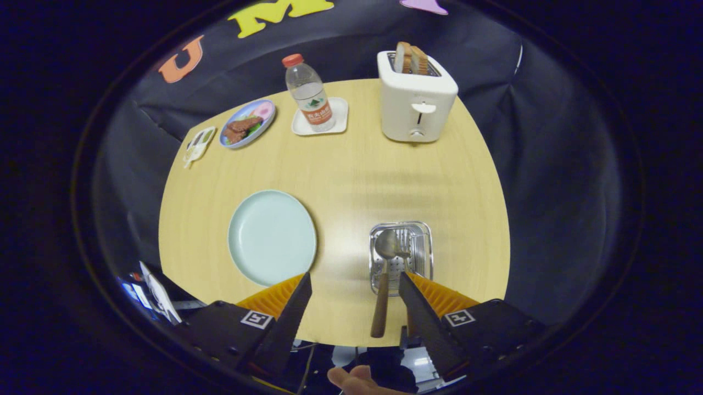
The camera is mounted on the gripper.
Question: How much extra depth does pixel [465, 161] have over pixel [492, 263]?
Answer: Around 2.8 inches, I think.

Question: Could you estimate how far pixel [372, 298] is from the camera?
Answer: It's roughly 10.7 inches from the lens.

Question: Find the distance between pixel [334, 191] and the bare plate at [272, 237].
Answer: approx 6.5 inches

Question: Tell me the distance from the camera to pixel [490, 241].
Answer: Depth: 10.8 inches.

Question: Please compute the straight-line distance between pixel [358, 251] and pixel [490, 241].
Answer: Approximately 10.6 inches.

